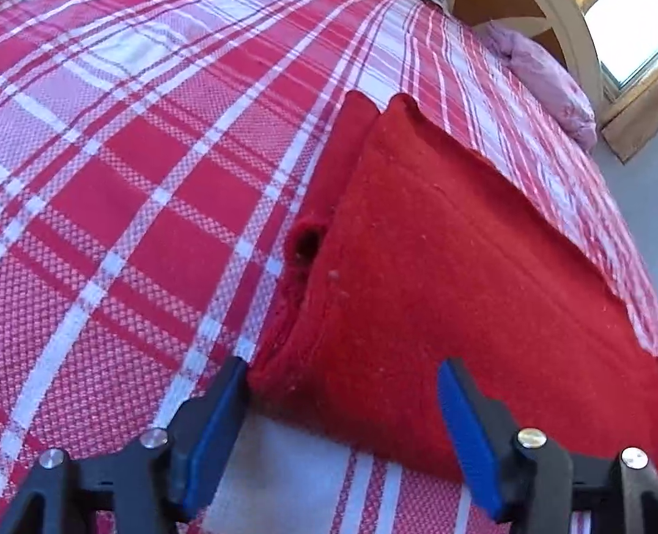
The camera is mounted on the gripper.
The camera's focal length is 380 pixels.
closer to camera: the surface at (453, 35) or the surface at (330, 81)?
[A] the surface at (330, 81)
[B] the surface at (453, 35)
[A]
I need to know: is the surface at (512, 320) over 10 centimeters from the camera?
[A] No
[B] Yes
[B]
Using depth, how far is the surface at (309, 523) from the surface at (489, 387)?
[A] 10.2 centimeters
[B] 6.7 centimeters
[A]
